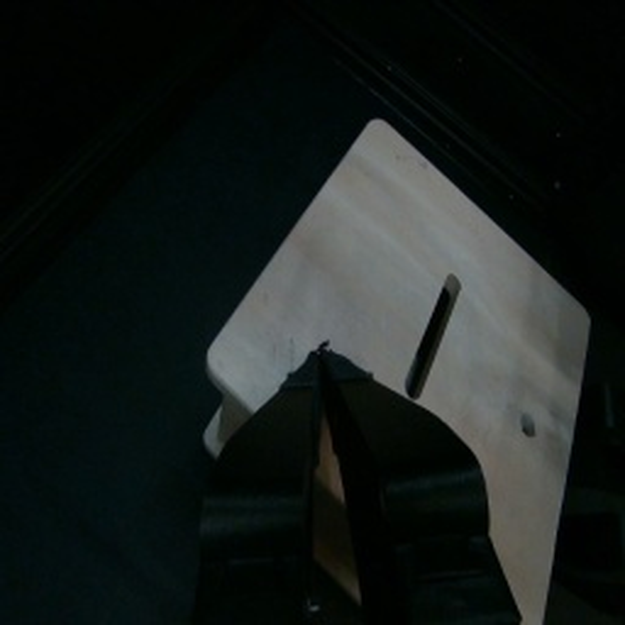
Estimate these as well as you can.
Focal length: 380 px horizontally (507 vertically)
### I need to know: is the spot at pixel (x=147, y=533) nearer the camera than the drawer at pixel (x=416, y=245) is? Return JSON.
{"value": false}

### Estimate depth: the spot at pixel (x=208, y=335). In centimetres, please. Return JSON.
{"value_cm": 29.3}

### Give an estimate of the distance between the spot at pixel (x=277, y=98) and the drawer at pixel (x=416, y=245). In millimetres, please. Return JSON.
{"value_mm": 254}

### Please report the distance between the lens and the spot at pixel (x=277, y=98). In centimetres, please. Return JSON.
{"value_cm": 39.6}

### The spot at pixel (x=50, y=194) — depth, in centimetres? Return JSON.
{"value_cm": 28.7}

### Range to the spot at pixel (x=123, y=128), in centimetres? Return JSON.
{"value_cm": 32.3}

